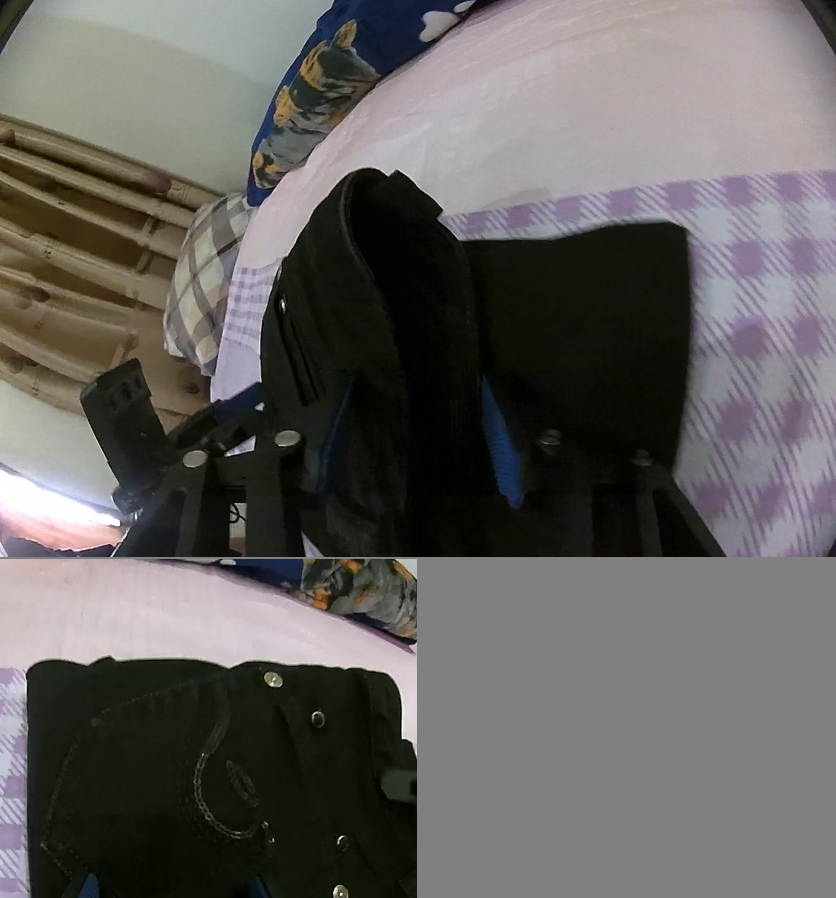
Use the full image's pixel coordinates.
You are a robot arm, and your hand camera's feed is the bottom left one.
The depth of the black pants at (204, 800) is 0.15 metres.
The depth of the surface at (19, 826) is 0.14 metres.
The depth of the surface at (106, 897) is 0.11 metres.
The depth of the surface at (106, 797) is 0.14 metres.
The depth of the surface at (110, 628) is 0.26 metres.
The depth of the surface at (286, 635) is 0.37 metres.
